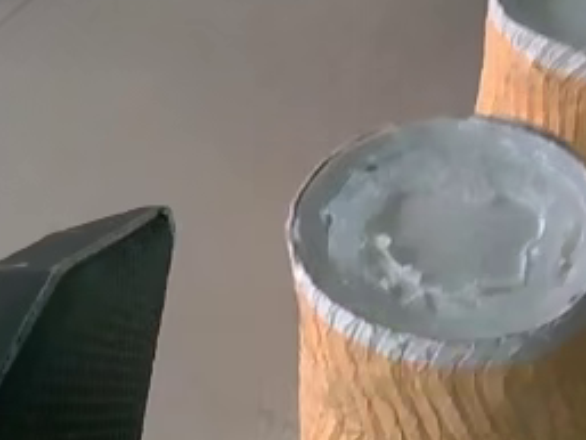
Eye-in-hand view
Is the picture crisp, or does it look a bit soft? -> It looks a bit soft and slightly blurry, with little fine detail.
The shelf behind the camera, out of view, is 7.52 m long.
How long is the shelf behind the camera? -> 7.52 m
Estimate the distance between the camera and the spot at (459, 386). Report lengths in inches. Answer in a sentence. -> Measured from the camera, the spot at (459, 386) is 5.4in away.
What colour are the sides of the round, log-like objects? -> Their sides are an orange-brown, like wood.
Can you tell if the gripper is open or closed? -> Can't tell; only one dark finger-like part shows.
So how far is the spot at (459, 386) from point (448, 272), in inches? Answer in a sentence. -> As the crow flies, the spot at (459, 386) to point (448, 272) is 0.8in.
